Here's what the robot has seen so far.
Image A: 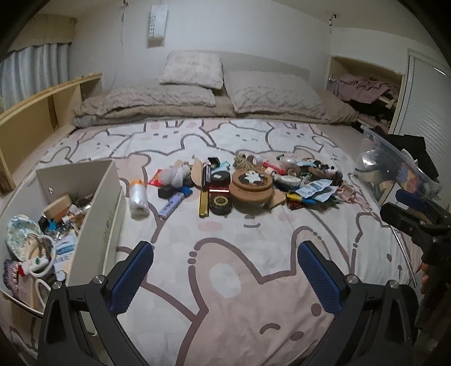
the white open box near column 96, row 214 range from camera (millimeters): 205
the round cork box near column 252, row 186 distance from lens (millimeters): 372
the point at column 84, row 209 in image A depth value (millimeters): 264
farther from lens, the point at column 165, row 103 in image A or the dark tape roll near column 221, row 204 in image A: point at column 165, row 103 in image A
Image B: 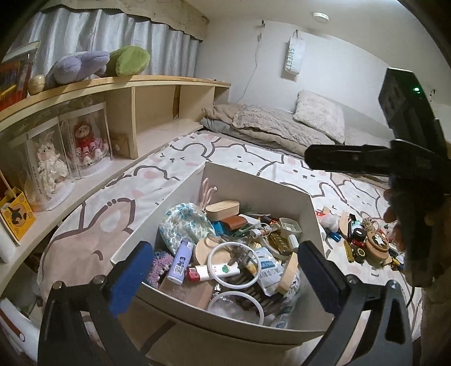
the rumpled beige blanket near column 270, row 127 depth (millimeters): 895
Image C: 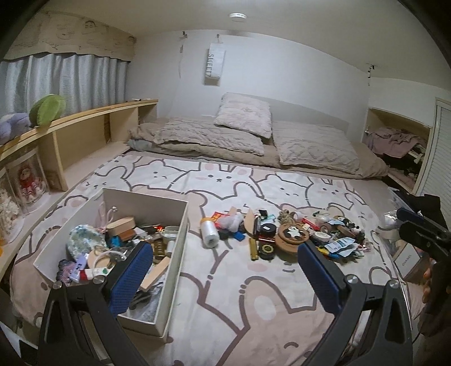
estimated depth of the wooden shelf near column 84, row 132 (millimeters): 754
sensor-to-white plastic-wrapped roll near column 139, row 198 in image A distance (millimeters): 330
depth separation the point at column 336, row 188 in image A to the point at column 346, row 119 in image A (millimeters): 599
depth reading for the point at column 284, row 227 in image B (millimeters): 365
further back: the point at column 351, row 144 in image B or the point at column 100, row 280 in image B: point at column 351, row 144 in image B
